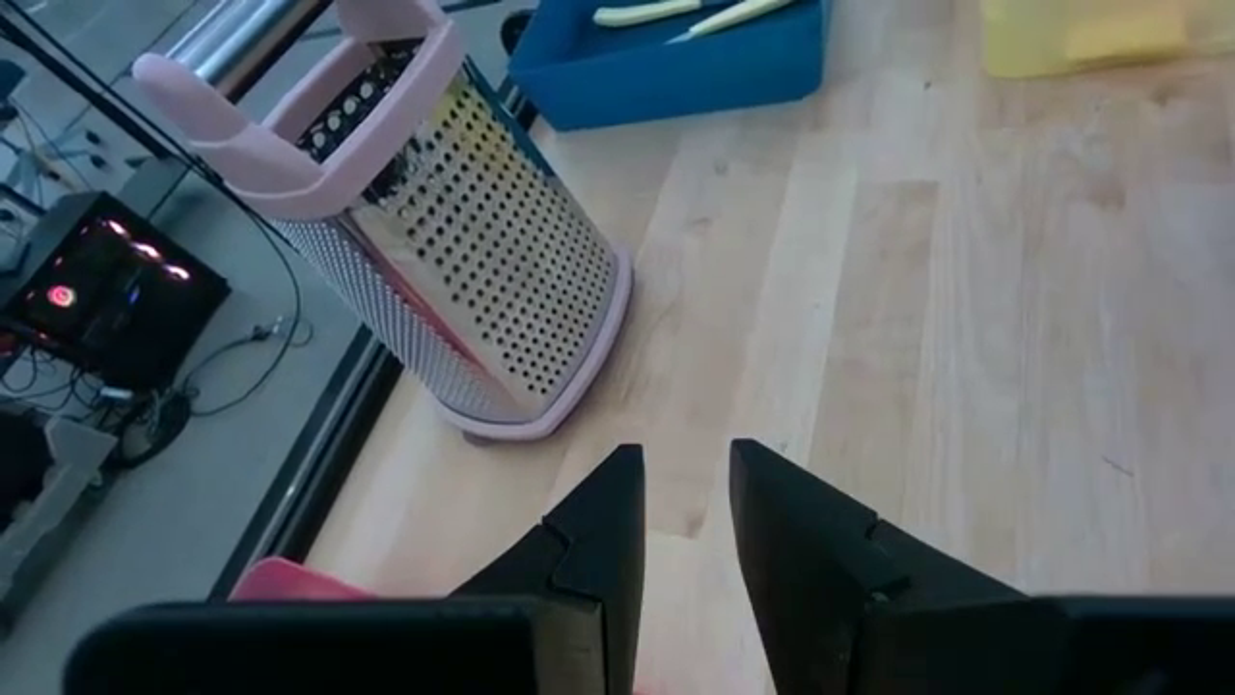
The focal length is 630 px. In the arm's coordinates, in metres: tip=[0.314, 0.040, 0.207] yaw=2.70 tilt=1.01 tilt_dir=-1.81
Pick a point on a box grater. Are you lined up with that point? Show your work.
Box grater: pixel (396, 174)
Spot straight below the gripper: (798, 672)
Gap right in the picture ≈ -0.121 m
Gap up in the picture ≈ 0.165 m
Picture right, in the arm's axes = (cos(yaw), sin(yaw)) = (cos(2.70), sin(2.70)) = (-0.904, 0.427)
Picture up, in the arm's axes = (-sin(yaw), cos(yaw)) = (-0.427, -0.904)
Move = gap right × picture right + gap up × picture up = -0.121 × (-0.904, 0.427) + 0.165 × (-0.427, -0.904) = (0.039, -0.201) m
Goal = tip + move = (0.314, 0.040) + (0.039, -0.201) = (0.353, -0.161) m
Distance to move = √(0.039² + (-0.201)²) = 0.205 m
Lined up (within 0.02 m)? 0.205 ≥ 0.02, so no
